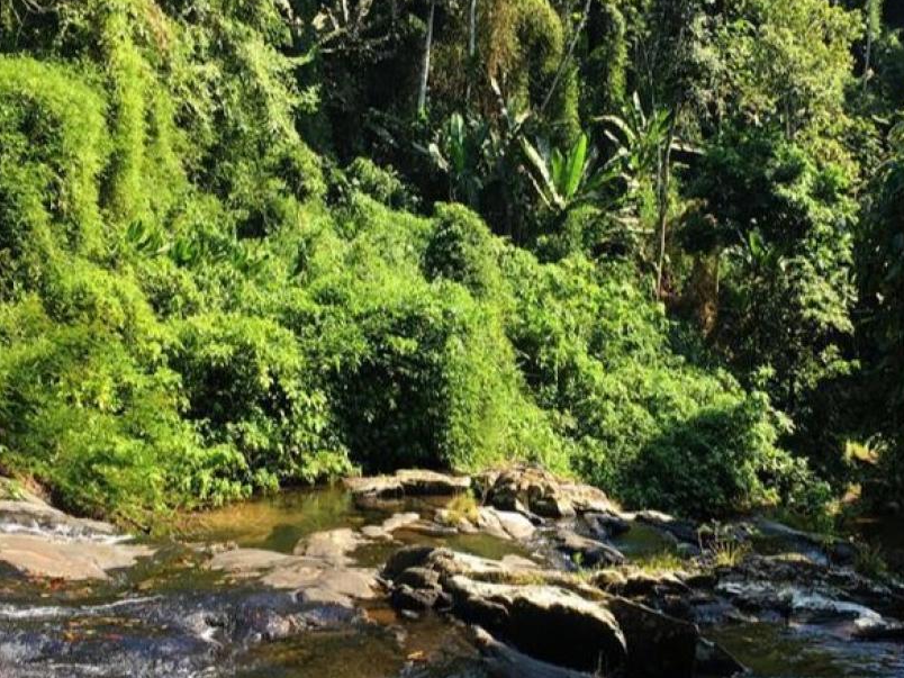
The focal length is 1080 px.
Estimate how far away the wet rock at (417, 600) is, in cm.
686.3
